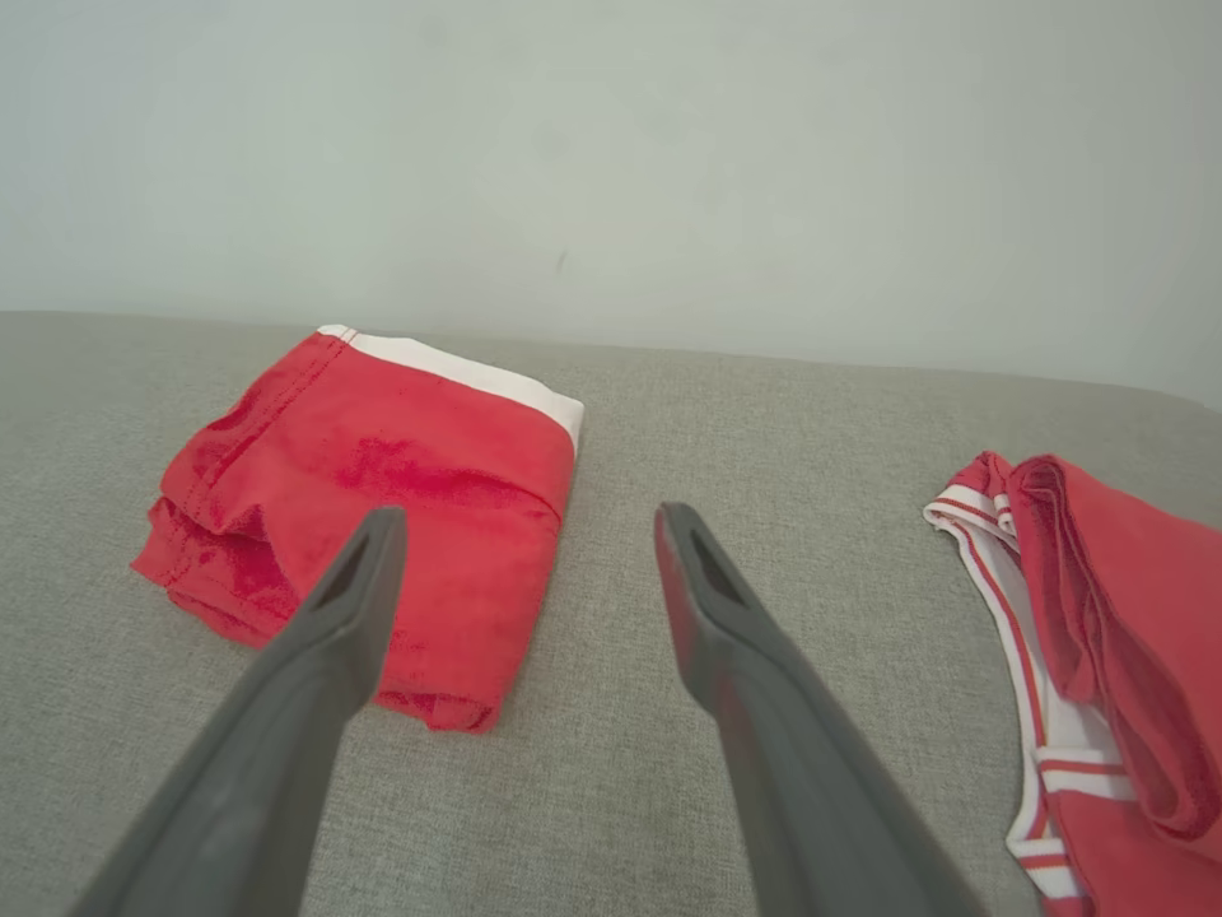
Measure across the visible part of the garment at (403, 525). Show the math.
Real size ~ 15.6 cm
Edges: (183, 447), (549, 578)
Apparent size = sqrt((549 - 183)**2 + (578 - 447)**2) = 389 px
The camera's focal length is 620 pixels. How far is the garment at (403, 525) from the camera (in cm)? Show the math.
Distance from the camera = focal length * real size / apparent size = 620 * 15.6 / 389 = 24.9 cm
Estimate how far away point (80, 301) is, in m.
0.665
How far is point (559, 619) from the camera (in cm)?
25.0
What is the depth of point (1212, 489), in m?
0.311
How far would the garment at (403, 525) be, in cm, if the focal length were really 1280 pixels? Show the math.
Distance from the camera = focal length * real size / apparent size = 1280 * 15.6 / 389 = 51.3 cm
